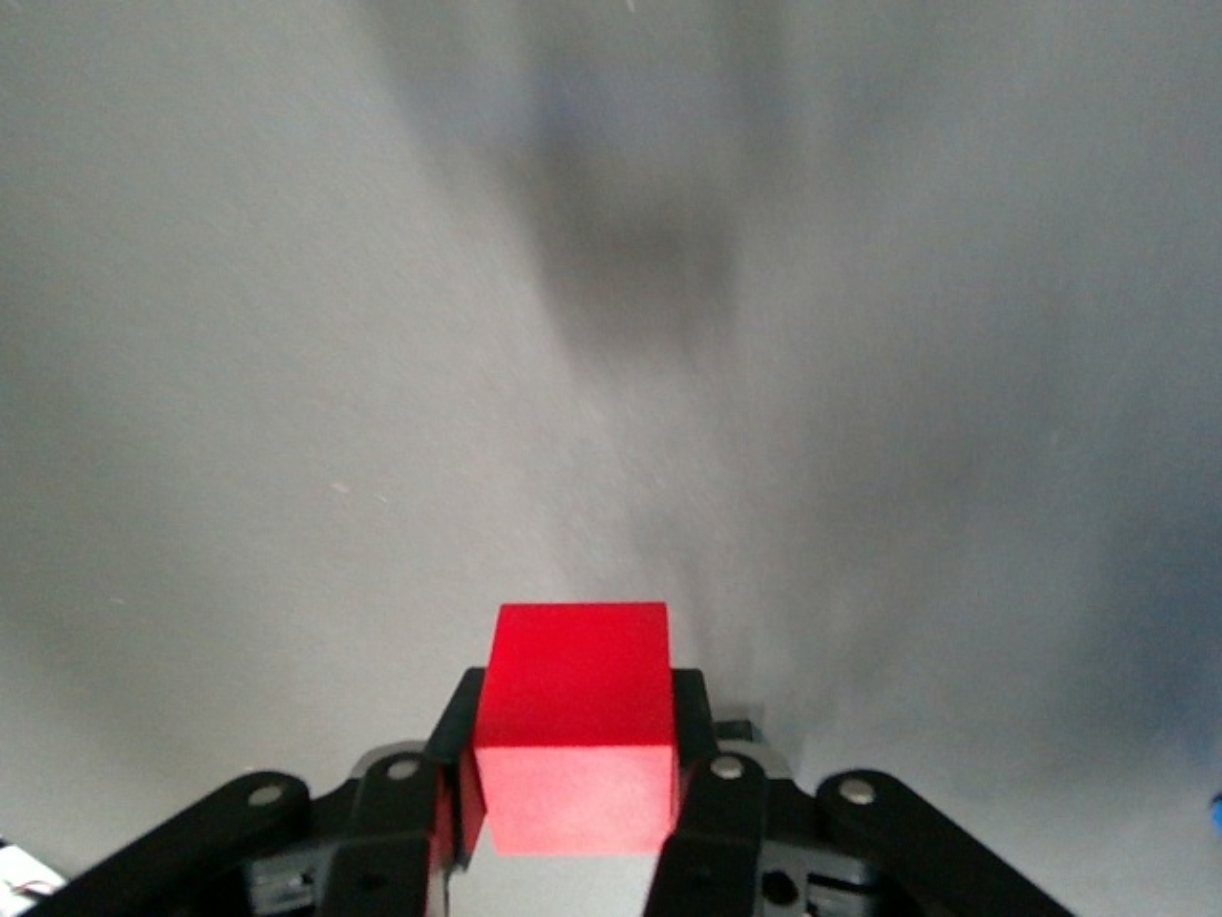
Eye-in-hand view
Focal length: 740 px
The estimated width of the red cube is 3.5 centimetres.
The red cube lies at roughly 12.9 centimetres from the camera.
